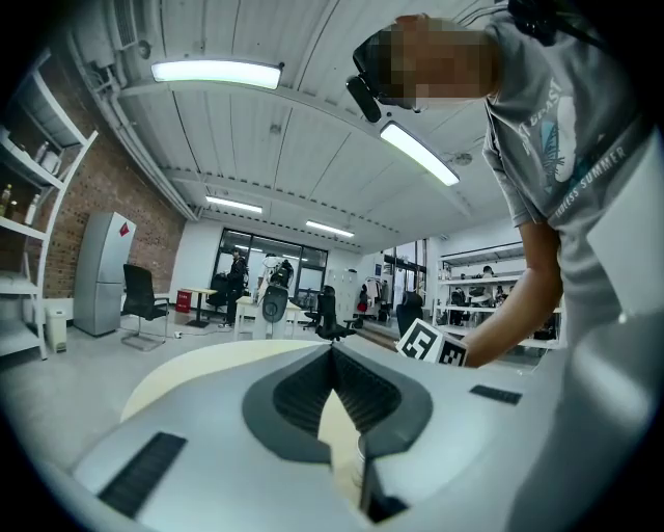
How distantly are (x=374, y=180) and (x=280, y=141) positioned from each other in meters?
1.54

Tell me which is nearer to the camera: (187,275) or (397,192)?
(397,192)

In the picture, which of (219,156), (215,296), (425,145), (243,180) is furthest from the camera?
(215,296)

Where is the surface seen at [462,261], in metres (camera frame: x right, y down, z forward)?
(2.440, -0.080, 2.438)

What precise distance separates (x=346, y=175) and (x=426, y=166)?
1.26 metres

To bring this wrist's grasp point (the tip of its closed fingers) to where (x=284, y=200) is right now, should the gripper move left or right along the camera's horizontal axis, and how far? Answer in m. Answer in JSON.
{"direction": "left", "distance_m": 0.961}

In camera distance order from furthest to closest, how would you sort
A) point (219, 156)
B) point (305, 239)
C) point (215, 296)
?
point (305, 239) → point (215, 296) → point (219, 156)

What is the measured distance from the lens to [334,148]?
5.928 ft

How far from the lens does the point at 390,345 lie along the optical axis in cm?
312.1

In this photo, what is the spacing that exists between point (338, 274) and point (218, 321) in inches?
146.46

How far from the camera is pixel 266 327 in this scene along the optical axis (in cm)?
197.6

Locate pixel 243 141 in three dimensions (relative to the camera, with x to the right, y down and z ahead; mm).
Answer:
(-1240, -1737, 1684)

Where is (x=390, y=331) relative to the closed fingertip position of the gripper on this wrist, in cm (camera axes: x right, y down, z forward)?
(154.1, 169.7, 369.4)

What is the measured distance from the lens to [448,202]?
8.085 feet

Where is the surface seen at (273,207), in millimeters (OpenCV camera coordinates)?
(-1450, -1450, 3632)

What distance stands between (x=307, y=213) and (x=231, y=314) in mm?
3051

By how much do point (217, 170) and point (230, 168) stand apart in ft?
1.08

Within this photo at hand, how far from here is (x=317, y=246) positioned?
17.684 feet

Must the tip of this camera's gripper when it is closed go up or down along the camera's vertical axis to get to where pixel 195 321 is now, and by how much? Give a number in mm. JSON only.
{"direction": "down", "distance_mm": 1167}

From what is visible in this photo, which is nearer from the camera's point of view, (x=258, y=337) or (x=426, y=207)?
(x=258, y=337)

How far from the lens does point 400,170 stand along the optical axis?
2029 mm

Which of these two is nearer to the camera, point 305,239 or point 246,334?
point 246,334

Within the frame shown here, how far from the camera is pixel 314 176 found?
2.42 metres

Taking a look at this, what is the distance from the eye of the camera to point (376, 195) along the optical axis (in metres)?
2.76

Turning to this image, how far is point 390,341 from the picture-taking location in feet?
10.91

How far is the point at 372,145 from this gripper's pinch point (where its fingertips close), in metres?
2.30

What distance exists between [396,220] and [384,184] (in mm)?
1424
